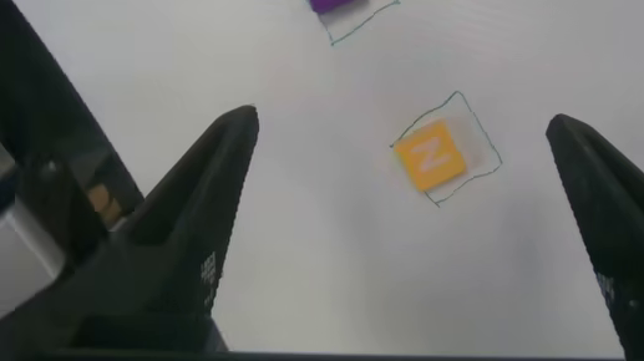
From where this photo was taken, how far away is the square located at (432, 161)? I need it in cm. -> Maybe 22.5 cm.
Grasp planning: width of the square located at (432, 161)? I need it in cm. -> Something like 3.0 cm.
